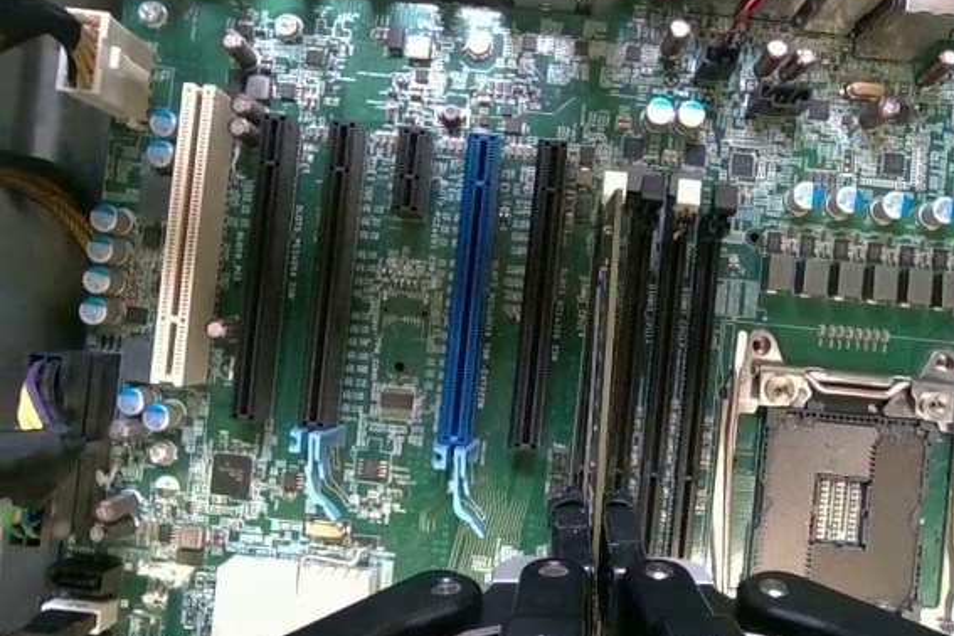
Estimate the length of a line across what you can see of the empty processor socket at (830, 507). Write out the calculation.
True size ~ 4.7 cm
Edges: (757, 500), (913, 515)
Apparent size = sqrt((913 - 757)**2 + (515 - 500)**2) = 157 px
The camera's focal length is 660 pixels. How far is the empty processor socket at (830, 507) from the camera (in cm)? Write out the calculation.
Depth = focal length * true size / apparent size = 660 * 4.7 / 157 = 19.8 cm
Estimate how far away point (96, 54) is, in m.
0.17
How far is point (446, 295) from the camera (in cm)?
19.9
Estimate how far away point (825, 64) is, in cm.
20.0
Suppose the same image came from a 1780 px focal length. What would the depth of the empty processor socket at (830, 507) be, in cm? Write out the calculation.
Depth = focal length * true size / apparent size = 1780 * 4.7 / 157 = 53.3 cm
